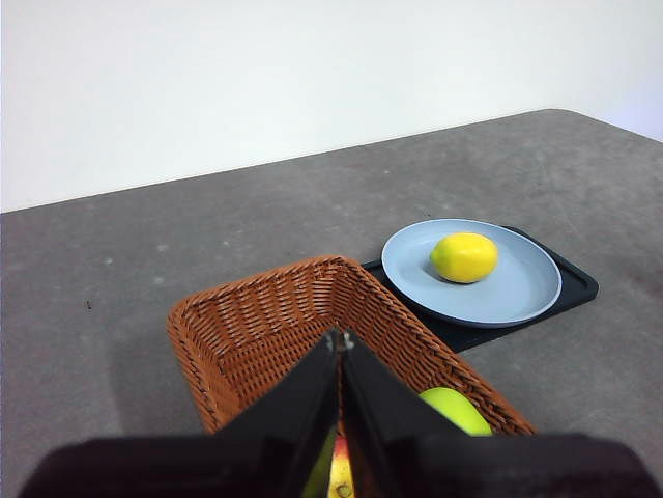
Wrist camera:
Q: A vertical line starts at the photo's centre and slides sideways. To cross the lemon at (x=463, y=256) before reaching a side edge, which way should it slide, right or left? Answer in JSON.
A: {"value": "right"}
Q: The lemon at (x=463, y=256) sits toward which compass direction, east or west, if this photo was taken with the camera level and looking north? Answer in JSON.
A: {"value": "east"}
